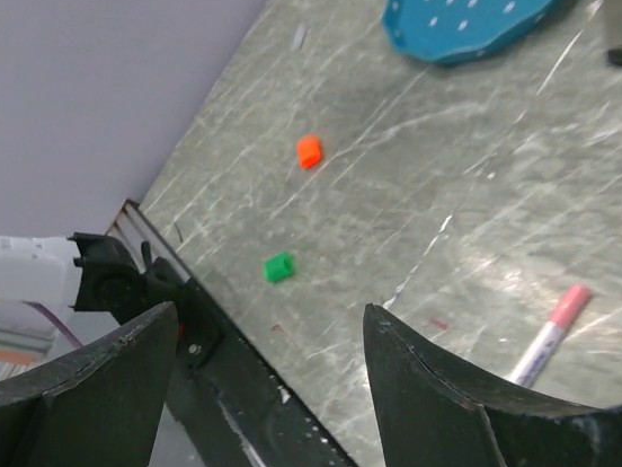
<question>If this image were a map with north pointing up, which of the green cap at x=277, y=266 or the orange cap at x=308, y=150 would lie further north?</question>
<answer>The orange cap.</answer>
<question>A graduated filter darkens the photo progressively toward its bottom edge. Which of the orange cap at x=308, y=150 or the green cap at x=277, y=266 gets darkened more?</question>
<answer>The green cap.</answer>
